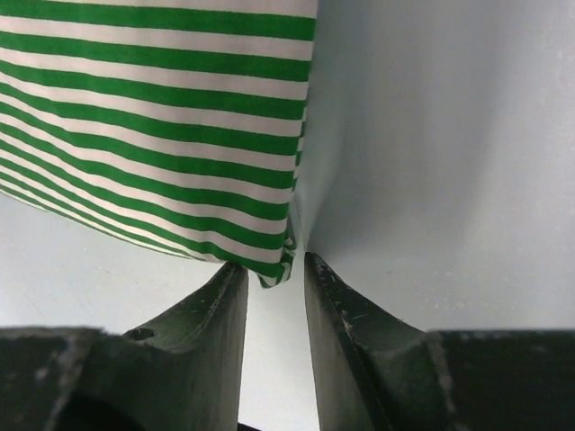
Q: quick q: the surface at (310, 154) farther from cam than the surface at (538, 72)?
(A) Yes
(B) No
A: (A)
Q: At what distance from the camera does the striped garment at (117, 116) appear?
(A) 17.4cm
(B) 12.2cm
A: (B)
Q: For this image, determine the depth of the surface at (342, 294).
(A) 27.7cm
(B) 16.7cm
(C) 10.0cm
A: (C)
Q: The surface at (403, 210) vs the surface at (125, 224): is the first one farther from the camera?
(A) No
(B) Yes
A: (A)
